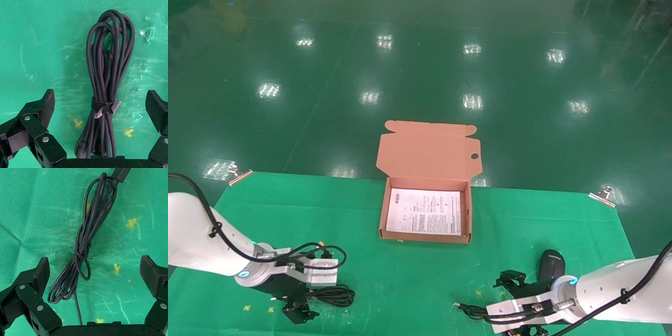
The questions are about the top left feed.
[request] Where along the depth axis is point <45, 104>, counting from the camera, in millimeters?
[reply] Approx. 128mm
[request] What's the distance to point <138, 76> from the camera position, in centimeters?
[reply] Approx. 16.4cm
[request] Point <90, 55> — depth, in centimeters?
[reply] Approx. 14.8cm
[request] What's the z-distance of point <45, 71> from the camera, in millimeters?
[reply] Approx. 175mm
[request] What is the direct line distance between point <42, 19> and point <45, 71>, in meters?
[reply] Approx. 0.055m
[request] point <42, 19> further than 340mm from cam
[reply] No
